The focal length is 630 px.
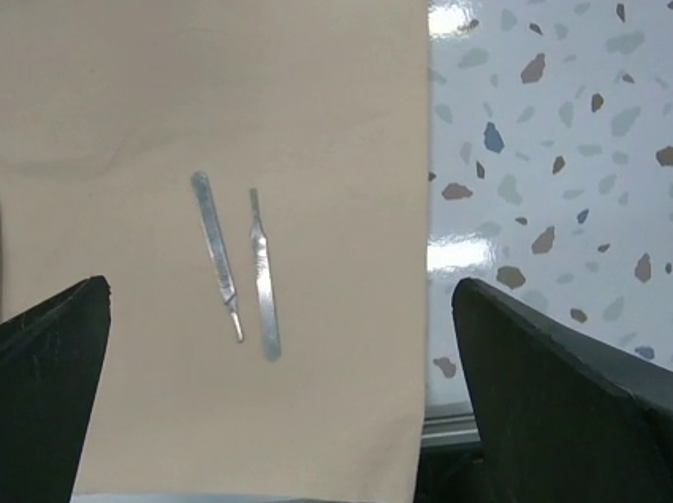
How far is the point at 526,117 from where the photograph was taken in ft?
1.416

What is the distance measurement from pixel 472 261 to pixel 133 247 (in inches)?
9.43

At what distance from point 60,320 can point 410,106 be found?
0.343 metres

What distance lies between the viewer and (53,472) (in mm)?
111

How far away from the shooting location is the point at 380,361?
0.458 meters

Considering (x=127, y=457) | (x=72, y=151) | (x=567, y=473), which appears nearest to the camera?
(x=567, y=473)

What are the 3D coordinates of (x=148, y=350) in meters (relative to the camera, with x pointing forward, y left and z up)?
(0.446, 0.137, -0.072)

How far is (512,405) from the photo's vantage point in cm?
11.6

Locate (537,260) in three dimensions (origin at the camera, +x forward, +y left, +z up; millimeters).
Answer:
(453, -141, -6)

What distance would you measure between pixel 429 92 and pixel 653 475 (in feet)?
1.231

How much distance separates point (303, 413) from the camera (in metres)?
0.463

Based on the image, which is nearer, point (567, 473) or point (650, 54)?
point (567, 473)

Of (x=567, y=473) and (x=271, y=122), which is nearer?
(x=567, y=473)

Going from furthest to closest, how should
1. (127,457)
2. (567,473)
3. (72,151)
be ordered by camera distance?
1. (127,457)
2. (72,151)
3. (567,473)

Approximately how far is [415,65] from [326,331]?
0.195m

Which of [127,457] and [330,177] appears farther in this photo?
[127,457]

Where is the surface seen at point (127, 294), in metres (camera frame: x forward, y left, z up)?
(0.437, 0.150, -0.031)

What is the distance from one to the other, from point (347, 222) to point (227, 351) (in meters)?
0.128

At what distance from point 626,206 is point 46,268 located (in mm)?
411

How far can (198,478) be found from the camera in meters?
0.468

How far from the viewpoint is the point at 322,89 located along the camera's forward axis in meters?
0.417

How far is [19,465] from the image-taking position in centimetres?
9.7

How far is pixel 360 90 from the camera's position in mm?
419
